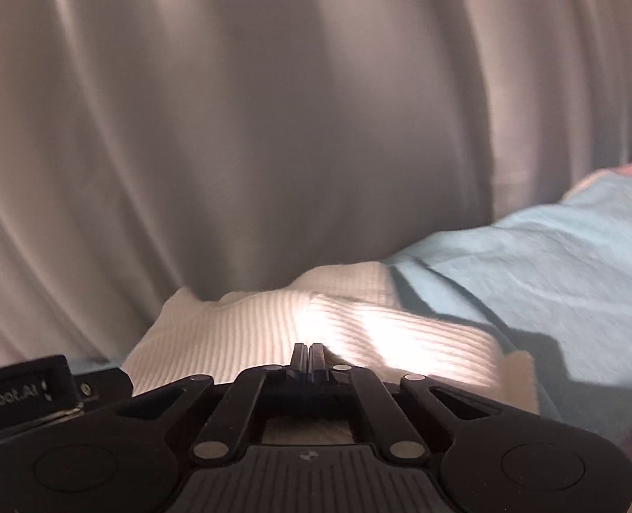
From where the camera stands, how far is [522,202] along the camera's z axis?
0.326m

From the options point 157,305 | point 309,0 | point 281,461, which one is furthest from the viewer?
point 157,305

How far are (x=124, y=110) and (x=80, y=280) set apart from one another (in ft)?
0.682

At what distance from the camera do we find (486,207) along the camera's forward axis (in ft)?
1.128

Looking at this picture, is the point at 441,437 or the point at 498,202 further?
the point at 498,202

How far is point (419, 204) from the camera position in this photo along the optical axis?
34.2 centimetres

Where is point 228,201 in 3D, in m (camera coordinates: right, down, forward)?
(-0.087, -0.055, 0.326)

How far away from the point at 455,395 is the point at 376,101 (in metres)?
0.278

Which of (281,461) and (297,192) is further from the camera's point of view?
(297,192)

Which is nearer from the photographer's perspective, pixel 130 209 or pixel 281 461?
pixel 281 461

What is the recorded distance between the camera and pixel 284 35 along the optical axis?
0.249 metres

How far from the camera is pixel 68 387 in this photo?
101 millimetres

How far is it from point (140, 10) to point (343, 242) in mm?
320

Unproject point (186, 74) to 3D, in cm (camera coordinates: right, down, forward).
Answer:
(-11.6, -16.7, 25.6)

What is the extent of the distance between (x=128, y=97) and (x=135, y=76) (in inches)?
0.84

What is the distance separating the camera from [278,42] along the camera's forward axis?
0.252m

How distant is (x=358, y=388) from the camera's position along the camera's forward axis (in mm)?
83

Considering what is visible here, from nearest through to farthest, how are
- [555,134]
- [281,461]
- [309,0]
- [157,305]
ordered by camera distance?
1. [281,461]
2. [309,0]
3. [555,134]
4. [157,305]

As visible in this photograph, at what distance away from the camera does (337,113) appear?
0.290 meters

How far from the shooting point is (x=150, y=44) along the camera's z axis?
0.234 m

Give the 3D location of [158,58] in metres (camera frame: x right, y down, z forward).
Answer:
(-0.142, -0.183, 0.243)

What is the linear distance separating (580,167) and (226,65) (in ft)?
1.345

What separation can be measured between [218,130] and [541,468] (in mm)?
320
